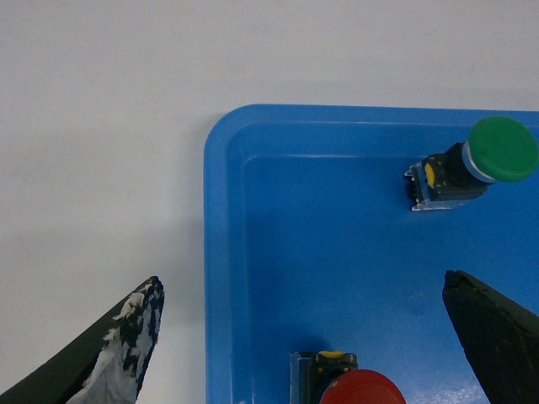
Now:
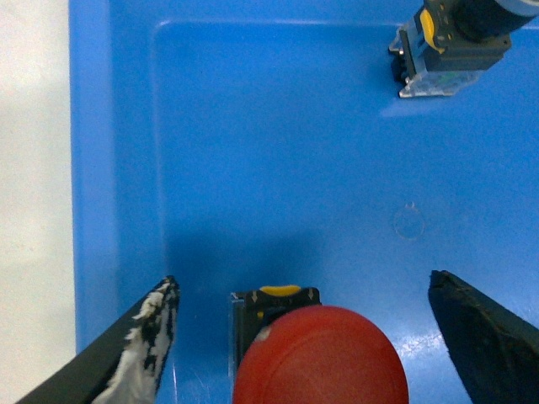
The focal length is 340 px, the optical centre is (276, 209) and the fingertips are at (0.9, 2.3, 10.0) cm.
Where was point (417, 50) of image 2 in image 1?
[423, 184]
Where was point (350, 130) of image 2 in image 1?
[377, 234]
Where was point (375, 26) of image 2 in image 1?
[395, 157]
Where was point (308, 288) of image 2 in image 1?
[349, 353]
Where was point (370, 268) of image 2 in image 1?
[390, 338]
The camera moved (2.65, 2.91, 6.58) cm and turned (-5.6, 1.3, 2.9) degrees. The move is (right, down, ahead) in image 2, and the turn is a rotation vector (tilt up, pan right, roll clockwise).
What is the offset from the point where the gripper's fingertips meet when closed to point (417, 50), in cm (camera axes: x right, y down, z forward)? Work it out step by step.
In image 1: (423, 184)
Lens distortion: small
With the camera's turn undone = (423, 184) rotated by (5.6, -1.3, -2.9) degrees = (413, 143)
Shift in y = 143 - 50 = 93 px
Pixels from centre = 143 - 209 = -66 px
Depth = (focal length × move down - pixels from centre × move ahead) / shift = (340 × 2.91 - (-66) × 6.58) / 93 = (989.4 - (-434.28)) / 93 = 1423.68 / 93 = 15.3 cm
Right of the camera = (x - centre x) × depth / focal length = (417 - 276) × 15.3 / 340 = 6.3 cm
Down from the camera = (y - centre y) × depth / focal length = (50 - 209) × 15.3 / 340 = -7.2 cm
Offset = (right, down, depth) - fingertips = (6.3, -7.2, 15.3) - (0.9, 2.3, 10.0) = (5.4, -9.5, 5.3) cm
Between the fingers? no
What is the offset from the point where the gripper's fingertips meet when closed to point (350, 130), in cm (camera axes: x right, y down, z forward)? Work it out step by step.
In image 1: (377, 234)
Lens distortion: small
With the camera's turn undone = (377, 234) rotated by (5.6, -1.3, -2.9) degrees = (369, 196)
Shift in y = 196 - 130 = 66 px
Pixels from centre = 196 - 209 = -13 px
Depth = (focal length × move down - pixels from centre × move ahead) / shift = (340 × 2.91 - (-13) × 6.58) / 66 = (989.4 - (-85.54)) / 66 = 1074.94 / 66 = 16.3 cm
Right of the camera = (x - centre x) × depth / focal length = (350 - 276) × 16.3 / 340 = 3.5 cm
Down from the camera = (y - centre y) × depth / focal length = (130 - 209) × 16.3 / 340 = -3.8 cm
Offset = (right, down, depth) - fingertips = (3.5, -3.8, 16.3) - (0.9, 2.3, 10.0) = (2.6, -6.1, 6.3) cm
Between the fingers? no
